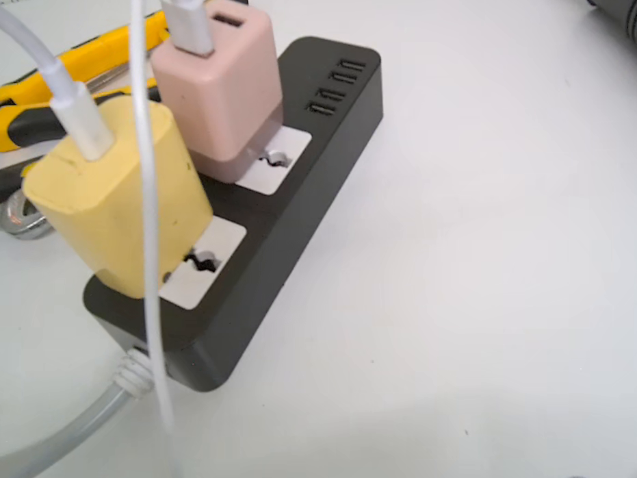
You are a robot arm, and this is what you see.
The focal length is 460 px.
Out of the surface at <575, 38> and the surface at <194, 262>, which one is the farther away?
surface at <575, 38>

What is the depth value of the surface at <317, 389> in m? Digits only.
0.156

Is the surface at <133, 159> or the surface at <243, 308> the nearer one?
surface at <133, 159>

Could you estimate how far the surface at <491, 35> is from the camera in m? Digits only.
0.262

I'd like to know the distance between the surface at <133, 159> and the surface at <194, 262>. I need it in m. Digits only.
0.044

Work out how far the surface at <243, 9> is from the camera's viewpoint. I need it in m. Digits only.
0.157

